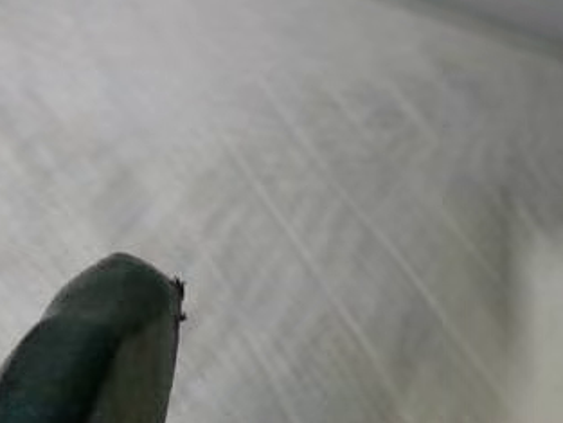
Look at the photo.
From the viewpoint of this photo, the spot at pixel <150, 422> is 0.091 meters away.
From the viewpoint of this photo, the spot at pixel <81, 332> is 0.075 meters away.
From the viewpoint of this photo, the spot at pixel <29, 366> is 0.069 meters away.
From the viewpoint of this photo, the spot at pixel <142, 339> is 0.083 meters away.
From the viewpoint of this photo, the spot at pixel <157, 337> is 0.091 meters away.
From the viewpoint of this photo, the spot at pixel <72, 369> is 0.069 meters away.
